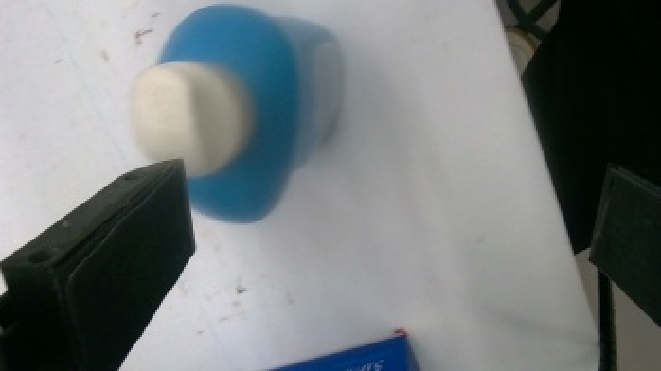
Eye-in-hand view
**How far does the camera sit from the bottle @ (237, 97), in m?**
0.119

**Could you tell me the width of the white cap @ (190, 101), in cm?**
3.2

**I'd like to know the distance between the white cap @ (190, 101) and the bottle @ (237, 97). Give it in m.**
0.015

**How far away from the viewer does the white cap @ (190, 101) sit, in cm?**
10.8

